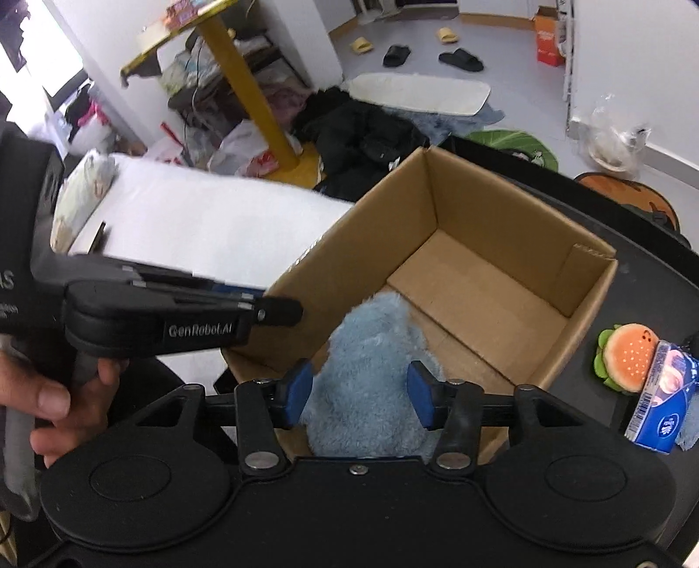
The range from the camera to the fluffy blue plush toy at (x=371, y=363) is 16.6 centimetres.
The range from the camera to the surface at (x=90, y=204) is 62.7 centimetres.
The range from the camera to the burger plush at (x=629, y=354) is 17.3 centimetres.
The range from the camera to the open cardboard box at (x=494, y=262) is 26.1 centimetres.
The range from the camera to the surface at (x=202, y=258) is 40.3 centimetres.
The range from the camera to the surface at (x=142, y=199) is 55.2 centimetres.
The Euclidean distance from the surface at (x=202, y=258) to the fluffy blue plush toy at (x=371, y=363) measures 33.1 centimetres.
